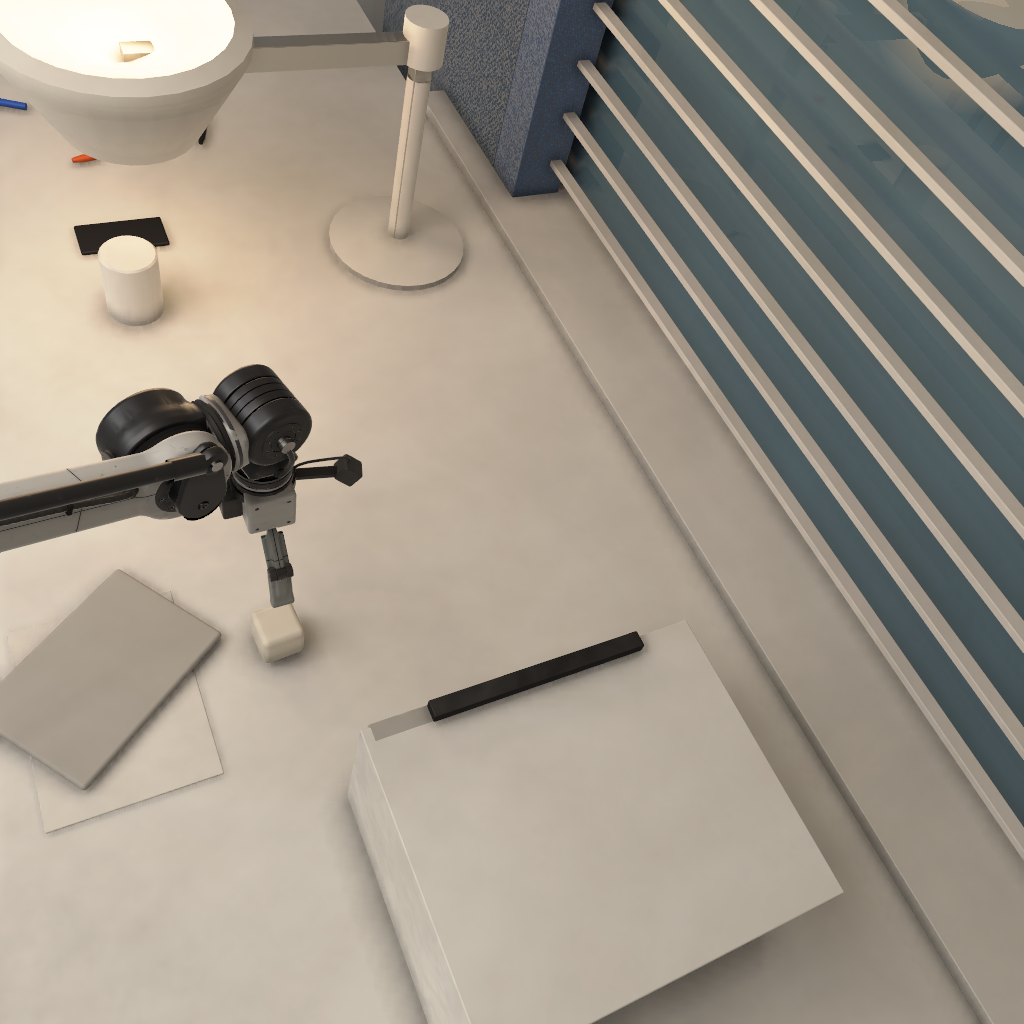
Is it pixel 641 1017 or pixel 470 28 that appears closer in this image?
pixel 641 1017

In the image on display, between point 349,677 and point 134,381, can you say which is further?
point 134,381

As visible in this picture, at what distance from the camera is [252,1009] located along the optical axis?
41.96 inches

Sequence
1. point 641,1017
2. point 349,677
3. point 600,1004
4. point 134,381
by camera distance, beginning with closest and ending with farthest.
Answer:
point 600,1004, point 641,1017, point 349,677, point 134,381

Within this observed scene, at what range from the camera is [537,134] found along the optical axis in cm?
186.3

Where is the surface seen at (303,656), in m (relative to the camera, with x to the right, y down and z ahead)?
(-0.290, 0.201, 1.319)

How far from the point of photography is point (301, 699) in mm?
1283

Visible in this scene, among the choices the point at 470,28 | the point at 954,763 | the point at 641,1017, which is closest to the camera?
the point at 641,1017

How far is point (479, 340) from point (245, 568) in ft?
2.068

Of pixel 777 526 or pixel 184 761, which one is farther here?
pixel 777 526

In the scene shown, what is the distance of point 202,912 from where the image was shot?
1.111 meters

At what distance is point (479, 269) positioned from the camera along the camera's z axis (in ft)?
6.082

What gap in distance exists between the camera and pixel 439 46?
1.500 metres

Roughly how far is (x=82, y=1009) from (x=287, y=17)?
207.1 cm

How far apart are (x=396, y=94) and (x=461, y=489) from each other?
1.093m

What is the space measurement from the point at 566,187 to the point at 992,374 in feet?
3.353

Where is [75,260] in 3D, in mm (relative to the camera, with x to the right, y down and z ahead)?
(-759, -437, 1651)

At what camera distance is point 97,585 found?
131.7 centimetres

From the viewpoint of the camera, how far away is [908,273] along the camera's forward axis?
1.212 meters

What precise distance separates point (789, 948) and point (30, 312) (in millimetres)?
1497

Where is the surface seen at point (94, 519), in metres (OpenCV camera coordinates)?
(-0.358, 0.006, 0.815)

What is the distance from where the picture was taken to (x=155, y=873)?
44.27 inches

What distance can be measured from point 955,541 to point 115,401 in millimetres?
1256
